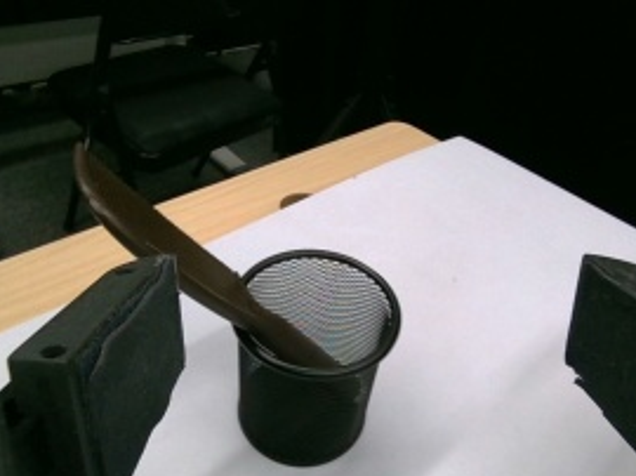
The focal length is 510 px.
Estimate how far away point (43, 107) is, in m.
1.825
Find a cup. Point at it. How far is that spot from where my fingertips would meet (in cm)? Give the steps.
Where the fingertips would meet: at (389, 292), depth ≈ 11.2 cm
Cup: at (305, 404), depth ≈ 26.5 cm
Forward = object depth - fingertip depth = 26.5 - 11.2 = 15.3 cm
Right of the fingertips ≈ -3.0 cm
Down from the fingertips ≈ 6.1 cm
Straight-line distance = √(forward² + right² + down²) = √(15.3² + (-3.0)² + 6.1²) = 16.7 cm
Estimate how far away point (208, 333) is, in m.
0.373
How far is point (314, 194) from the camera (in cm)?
55.4
